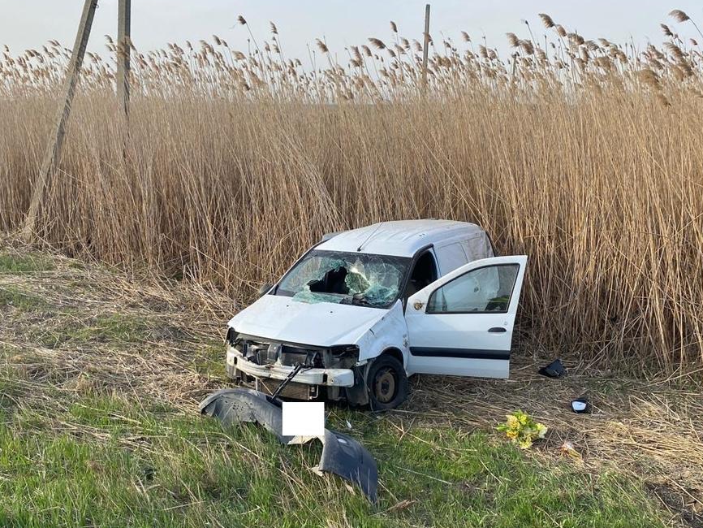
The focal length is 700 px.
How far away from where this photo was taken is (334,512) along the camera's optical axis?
131 inches

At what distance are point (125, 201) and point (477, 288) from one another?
15.8 feet

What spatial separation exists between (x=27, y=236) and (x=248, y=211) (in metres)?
3.24

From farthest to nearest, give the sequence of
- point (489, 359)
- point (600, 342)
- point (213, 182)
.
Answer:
1. point (213, 182)
2. point (600, 342)
3. point (489, 359)

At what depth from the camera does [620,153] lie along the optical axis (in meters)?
6.37

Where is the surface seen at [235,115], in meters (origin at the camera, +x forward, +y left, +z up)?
(8.29, 1.37, 1.75)

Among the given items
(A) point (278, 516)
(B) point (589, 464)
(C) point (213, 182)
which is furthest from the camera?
(C) point (213, 182)

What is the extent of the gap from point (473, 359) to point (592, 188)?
7.37ft

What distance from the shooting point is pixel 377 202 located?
7525mm

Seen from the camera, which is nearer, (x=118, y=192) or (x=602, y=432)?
(x=602, y=432)

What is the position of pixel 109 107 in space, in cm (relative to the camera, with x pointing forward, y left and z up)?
(887, 310, 200)

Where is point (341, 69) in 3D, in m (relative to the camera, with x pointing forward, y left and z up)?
(8.20, 0.13, 2.24)

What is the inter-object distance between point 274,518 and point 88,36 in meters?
7.89

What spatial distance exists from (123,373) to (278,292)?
1.36 meters

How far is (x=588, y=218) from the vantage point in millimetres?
6458

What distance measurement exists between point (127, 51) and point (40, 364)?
5.00 metres

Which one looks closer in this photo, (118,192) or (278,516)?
(278,516)

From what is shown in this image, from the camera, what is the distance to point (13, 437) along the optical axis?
3.86 metres

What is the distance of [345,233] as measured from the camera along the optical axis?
237 inches

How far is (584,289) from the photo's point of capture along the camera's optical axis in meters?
6.46

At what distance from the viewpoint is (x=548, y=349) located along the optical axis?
659cm

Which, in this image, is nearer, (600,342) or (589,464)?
(589,464)

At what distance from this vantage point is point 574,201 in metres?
6.54
